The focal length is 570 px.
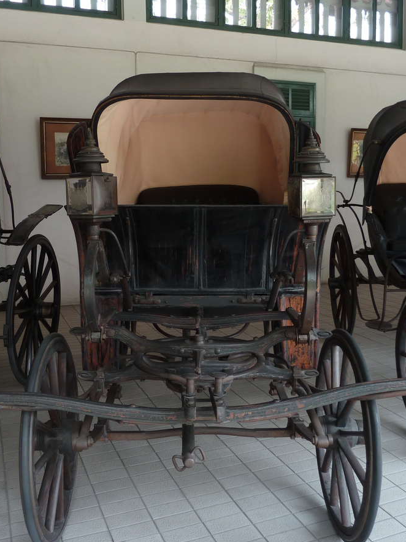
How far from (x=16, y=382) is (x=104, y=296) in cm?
132

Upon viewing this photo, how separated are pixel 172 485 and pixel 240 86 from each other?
180cm

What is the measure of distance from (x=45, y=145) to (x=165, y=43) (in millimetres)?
1727

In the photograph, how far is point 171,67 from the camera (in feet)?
20.1

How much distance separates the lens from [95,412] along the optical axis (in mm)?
1809

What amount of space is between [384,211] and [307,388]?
2.40 meters

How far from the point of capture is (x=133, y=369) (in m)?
2.20

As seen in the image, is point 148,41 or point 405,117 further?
point 148,41

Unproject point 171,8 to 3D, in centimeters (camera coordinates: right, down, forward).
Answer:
(-35, -289, 618)

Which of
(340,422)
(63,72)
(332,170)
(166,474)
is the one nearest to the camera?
(340,422)

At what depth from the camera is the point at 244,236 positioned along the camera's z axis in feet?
8.82

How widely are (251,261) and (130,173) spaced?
113cm

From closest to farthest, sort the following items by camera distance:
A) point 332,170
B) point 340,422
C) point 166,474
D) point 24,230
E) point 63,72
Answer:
point 340,422 → point 166,474 → point 24,230 → point 63,72 → point 332,170

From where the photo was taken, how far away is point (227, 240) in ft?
8.83

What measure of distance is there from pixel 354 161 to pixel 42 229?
3929mm

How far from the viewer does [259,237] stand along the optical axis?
2.70 meters

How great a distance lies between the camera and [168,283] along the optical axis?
9.09 ft

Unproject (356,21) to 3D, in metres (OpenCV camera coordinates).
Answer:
(1.96, -3.17, 7.13)

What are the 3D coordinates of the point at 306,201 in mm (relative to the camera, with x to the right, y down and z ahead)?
(382, -257, 2091)

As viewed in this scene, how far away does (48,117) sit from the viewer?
225 inches

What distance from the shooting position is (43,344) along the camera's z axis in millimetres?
1965

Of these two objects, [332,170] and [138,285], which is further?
[332,170]

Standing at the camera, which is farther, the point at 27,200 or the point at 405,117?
the point at 27,200
